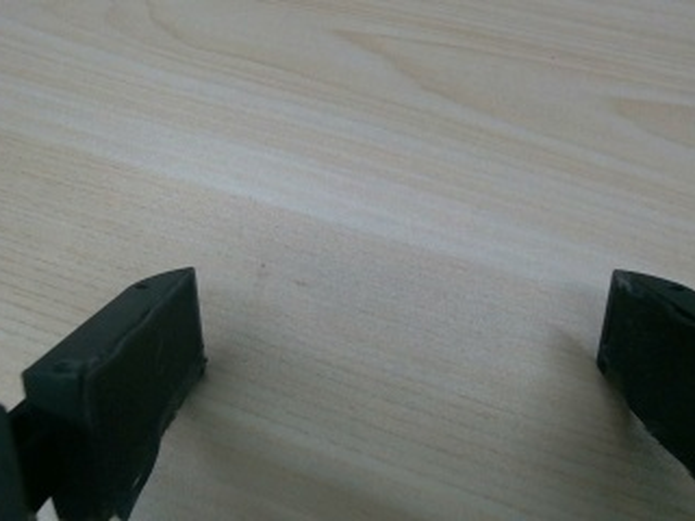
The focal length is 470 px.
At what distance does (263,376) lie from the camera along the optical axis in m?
0.102

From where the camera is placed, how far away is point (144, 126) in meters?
0.135

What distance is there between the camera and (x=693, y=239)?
0.377 feet

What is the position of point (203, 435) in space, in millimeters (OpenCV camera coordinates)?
(-29, 36, 96)

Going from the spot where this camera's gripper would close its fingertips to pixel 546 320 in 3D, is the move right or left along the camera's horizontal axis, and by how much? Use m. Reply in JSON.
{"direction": "right", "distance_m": 0.033}

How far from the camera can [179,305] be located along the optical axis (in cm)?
7.8

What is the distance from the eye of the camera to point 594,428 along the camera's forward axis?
0.312 ft

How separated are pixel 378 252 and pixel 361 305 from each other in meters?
0.014

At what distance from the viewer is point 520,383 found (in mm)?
99

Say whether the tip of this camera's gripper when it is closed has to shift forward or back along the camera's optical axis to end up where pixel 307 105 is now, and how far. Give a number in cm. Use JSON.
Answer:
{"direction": "forward", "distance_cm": 2.6}

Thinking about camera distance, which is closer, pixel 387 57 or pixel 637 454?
pixel 637 454

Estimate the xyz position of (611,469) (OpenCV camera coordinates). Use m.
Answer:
(0.052, 0.041, 0.091)

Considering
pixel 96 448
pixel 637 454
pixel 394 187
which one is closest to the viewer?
pixel 96 448

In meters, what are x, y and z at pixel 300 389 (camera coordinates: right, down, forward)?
(-0.010, 0.027, 0.100)

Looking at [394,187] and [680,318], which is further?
[394,187]

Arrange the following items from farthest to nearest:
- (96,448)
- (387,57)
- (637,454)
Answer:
(387,57) > (637,454) > (96,448)

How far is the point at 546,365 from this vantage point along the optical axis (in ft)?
0.331

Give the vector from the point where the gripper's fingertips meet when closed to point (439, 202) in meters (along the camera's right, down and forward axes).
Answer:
(0.012, -0.021, 0.009)

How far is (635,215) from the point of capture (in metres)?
0.118

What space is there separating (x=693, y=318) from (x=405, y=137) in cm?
8.5

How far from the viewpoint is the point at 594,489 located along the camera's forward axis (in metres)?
0.090

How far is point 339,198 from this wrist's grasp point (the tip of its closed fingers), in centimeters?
2.8

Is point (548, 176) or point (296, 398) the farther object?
point (548, 176)

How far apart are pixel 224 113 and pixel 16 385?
8.5cm

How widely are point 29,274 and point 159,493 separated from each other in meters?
0.062

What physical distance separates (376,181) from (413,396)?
5.6cm
